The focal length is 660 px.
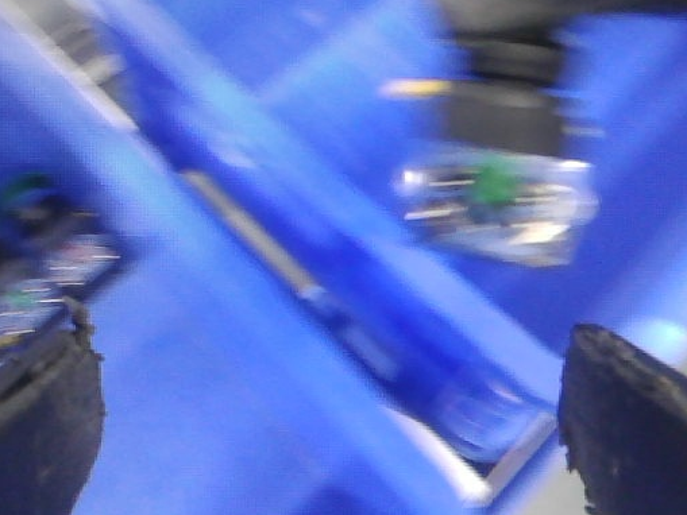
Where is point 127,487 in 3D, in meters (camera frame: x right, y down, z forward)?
(-0.114, 0.121, 0.355)

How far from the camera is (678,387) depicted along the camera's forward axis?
8.0 cm

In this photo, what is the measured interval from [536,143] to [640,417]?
74 mm

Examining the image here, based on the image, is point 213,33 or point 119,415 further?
point 213,33

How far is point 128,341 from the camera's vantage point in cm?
38.3

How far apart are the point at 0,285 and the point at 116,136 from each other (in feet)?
0.531

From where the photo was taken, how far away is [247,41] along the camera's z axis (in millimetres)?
464

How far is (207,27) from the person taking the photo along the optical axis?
1.401ft

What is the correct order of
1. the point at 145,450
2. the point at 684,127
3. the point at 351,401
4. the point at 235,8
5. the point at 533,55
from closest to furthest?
the point at 533,55
the point at 351,401
the point at 145,450
the point at 235,8
the point at 684,127

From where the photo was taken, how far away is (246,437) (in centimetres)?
36.7

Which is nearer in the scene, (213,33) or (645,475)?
(645,475)

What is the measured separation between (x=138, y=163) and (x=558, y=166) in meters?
0.160

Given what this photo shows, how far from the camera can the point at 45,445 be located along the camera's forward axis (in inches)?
3.30

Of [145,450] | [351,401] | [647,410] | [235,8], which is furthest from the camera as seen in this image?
[235,8]

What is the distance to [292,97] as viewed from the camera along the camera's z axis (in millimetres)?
451

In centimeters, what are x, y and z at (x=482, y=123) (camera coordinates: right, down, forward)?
(3.0, -2.9, 14.2)

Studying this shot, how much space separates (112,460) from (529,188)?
29.6 cm

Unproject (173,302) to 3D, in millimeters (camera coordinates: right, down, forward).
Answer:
(-101, 27, 393)

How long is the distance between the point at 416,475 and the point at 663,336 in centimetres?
9.9

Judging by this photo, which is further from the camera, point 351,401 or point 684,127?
point 684,127

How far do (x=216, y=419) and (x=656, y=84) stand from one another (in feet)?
1.236

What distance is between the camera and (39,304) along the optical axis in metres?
0.359

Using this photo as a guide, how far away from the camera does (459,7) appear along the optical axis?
0.133 m
